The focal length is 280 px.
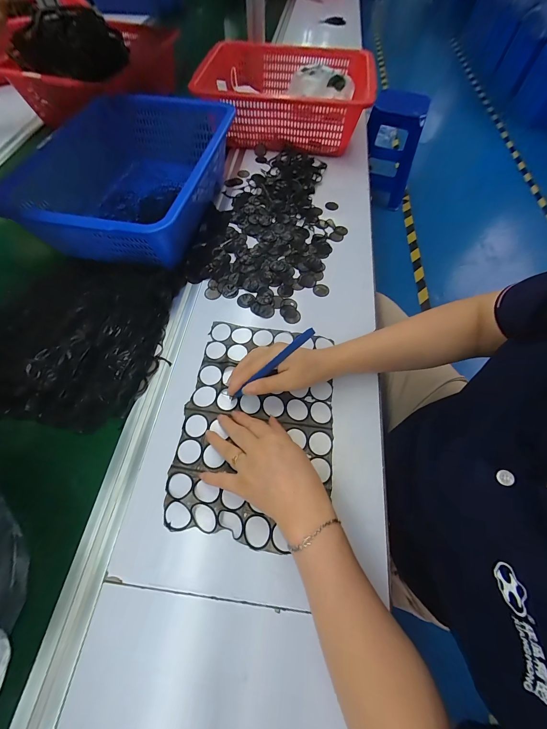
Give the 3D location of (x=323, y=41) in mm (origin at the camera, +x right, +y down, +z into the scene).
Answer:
(248, -1616, 1415)

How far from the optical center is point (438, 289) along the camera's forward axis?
152.6 centimetres

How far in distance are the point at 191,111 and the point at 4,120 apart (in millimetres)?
785

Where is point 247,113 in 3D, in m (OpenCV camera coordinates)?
(-0.056, -0.541, 0.609)

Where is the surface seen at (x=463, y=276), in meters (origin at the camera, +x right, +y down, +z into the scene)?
(1.033, -0.479, 1.533)

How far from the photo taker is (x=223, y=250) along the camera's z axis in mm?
524

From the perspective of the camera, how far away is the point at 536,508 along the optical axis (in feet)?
0.613

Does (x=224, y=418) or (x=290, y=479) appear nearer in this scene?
(x=290, y=479)

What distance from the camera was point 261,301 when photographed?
1.550ft

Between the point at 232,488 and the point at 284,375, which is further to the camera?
the point at 284,375

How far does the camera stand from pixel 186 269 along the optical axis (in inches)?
19.77

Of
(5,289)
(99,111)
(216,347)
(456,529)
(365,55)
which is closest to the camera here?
(456,529)

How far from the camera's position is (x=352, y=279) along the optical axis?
20.07 inches

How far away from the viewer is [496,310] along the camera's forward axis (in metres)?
0.323

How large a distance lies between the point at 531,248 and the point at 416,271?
686 millimetres

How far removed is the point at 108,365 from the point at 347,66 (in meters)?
0.883

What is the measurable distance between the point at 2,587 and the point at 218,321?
1.242ft

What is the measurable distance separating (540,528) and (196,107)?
788 millimetres

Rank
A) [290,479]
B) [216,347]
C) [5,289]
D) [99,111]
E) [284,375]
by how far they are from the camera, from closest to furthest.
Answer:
[290,479] → [284,375] → [216,347] → [5,289] → [99,111]

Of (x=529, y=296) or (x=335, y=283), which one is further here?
(x=335, y=283)

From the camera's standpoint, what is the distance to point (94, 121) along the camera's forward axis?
0.609m

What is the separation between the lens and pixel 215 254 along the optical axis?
0.520 meters

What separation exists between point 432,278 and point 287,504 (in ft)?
5.273
